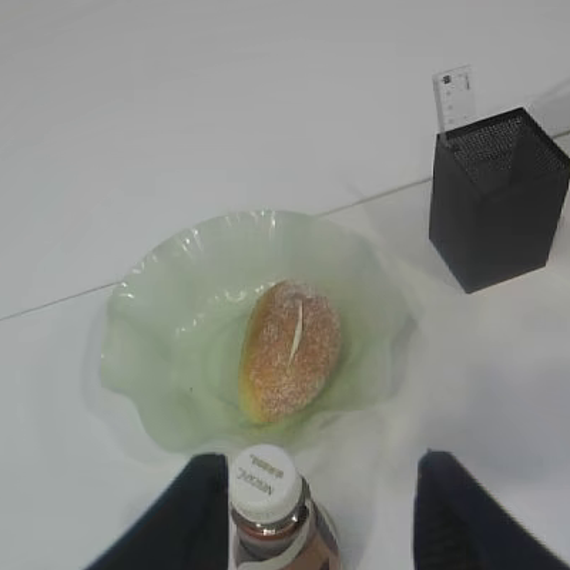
[INFO] true length of the bread: 9.8 centimetres.
[INFO] the bread grasp width: 6.6 centimetres.
[INFO] range the green wavy plate at (x=157, y=356) to the bread at (x=285, y=351): 11.3 centimetres.
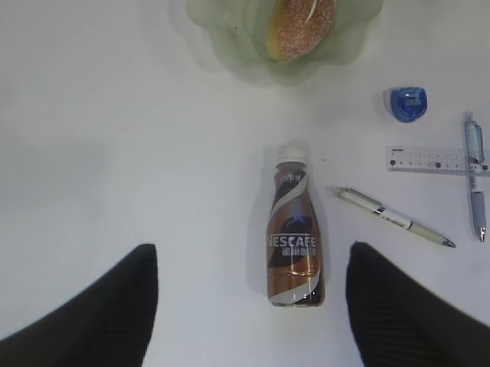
[INFO] true length of the glossy plastic coffee bottle: 14.6 centimetres.
[INFO] the glossy plastic coffee bottle grasp width: 5.4 centimetres.
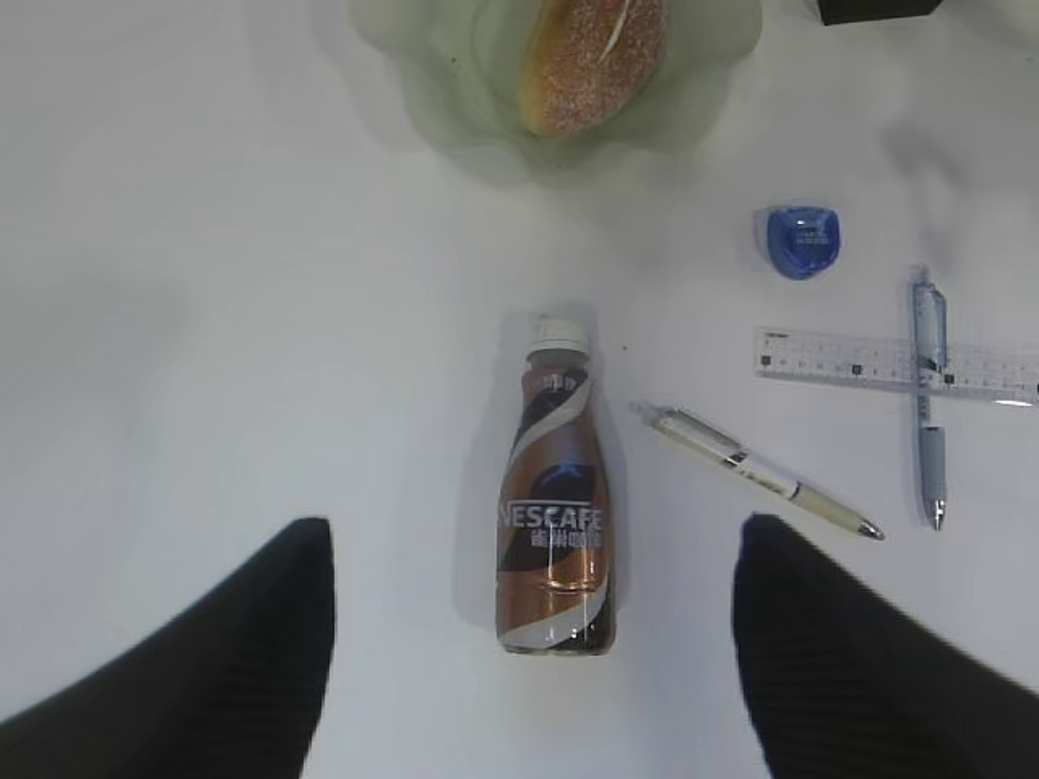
[INFO] true length of the coffee bottle: 16.2 centimetres.
[INFO] the coffee bottle grasp width: 5.2 centimetres.
